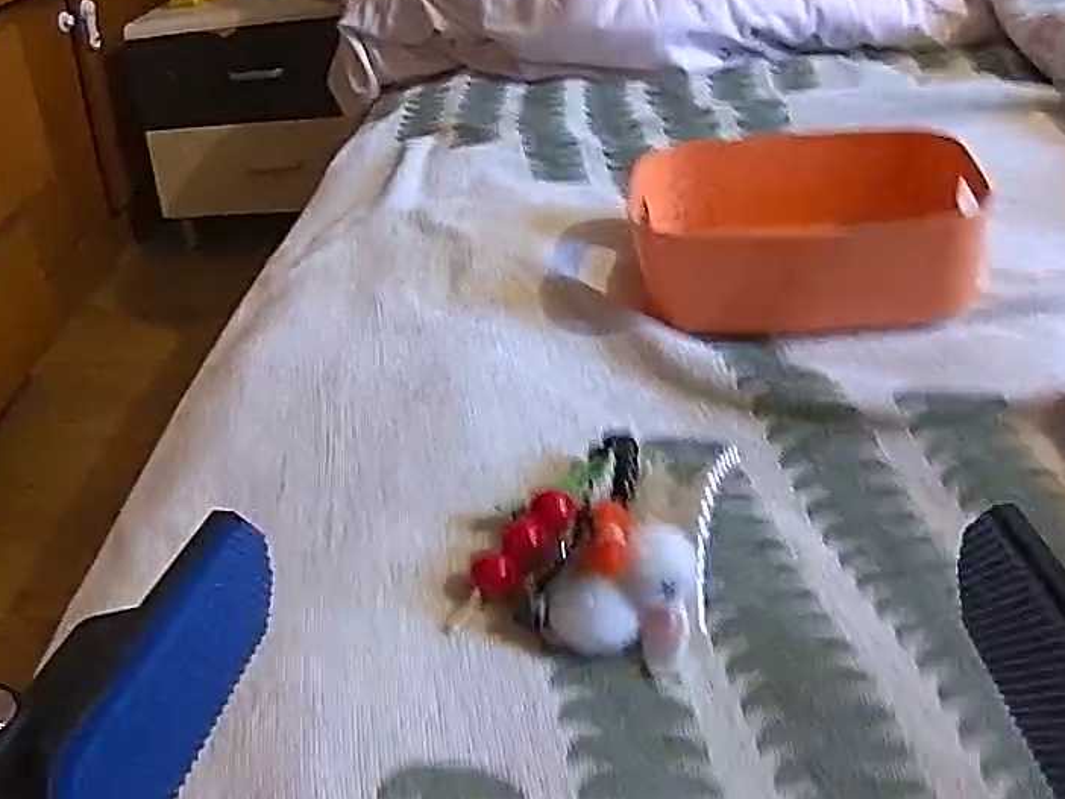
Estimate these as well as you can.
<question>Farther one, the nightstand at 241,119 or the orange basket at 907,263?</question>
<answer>the nightstand</answer>
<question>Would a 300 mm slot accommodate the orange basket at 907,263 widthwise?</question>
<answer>yes</answer>
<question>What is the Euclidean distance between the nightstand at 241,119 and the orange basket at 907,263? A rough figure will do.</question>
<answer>approximately 132 cm</answer>
